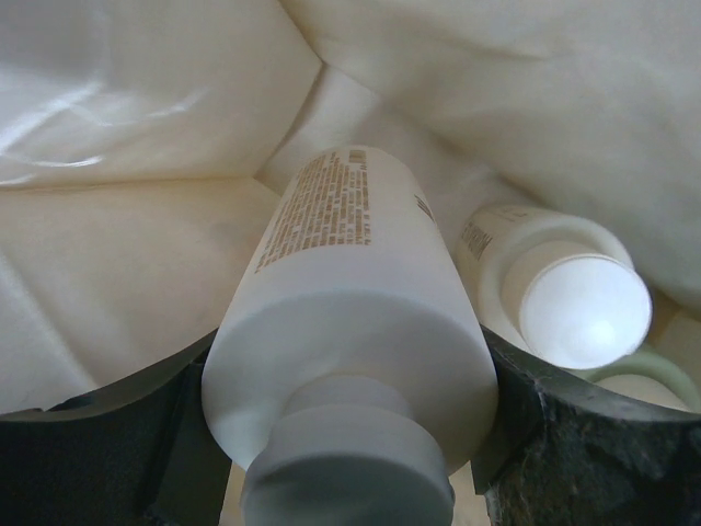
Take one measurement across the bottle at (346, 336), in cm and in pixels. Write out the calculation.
True size ≈ 5.6 cm
Opposite edges: (217, 336), (482, 336)
Apparent size = 482 - 217 = 265 px
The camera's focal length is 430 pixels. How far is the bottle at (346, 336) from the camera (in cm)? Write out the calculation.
Distance = focal length × true size / apparent size = 430 × 5.6 / 265 = 9.1 cm
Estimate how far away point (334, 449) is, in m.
0.07
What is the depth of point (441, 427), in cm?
9.5
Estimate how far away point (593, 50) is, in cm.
17.3
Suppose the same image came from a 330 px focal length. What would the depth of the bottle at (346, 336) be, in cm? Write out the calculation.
Distance = focal length × true size / apparent size = 330 × 5.6 / 265 = 7.0 cm
